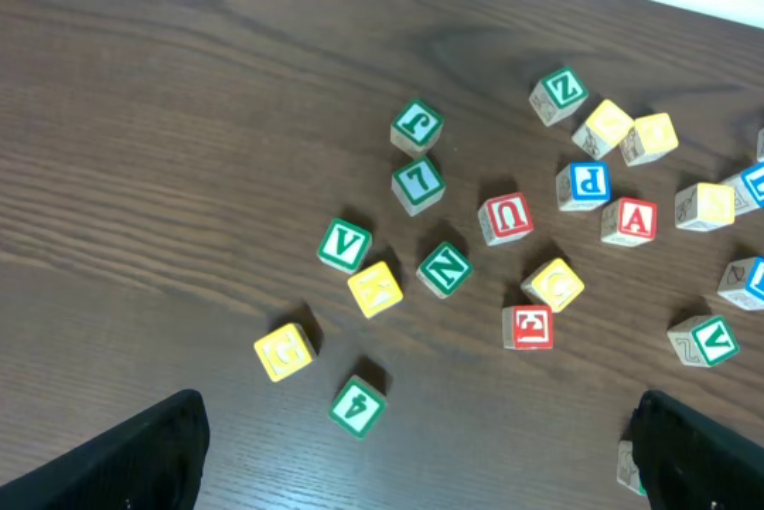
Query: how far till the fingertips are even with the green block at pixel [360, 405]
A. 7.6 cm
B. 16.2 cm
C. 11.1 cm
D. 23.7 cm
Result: B
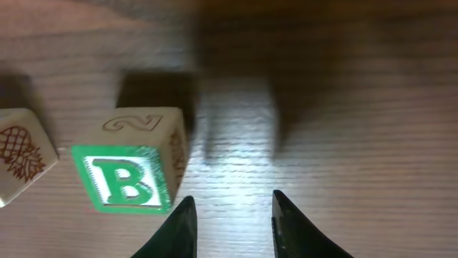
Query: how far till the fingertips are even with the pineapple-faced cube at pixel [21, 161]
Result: 0.9 cm
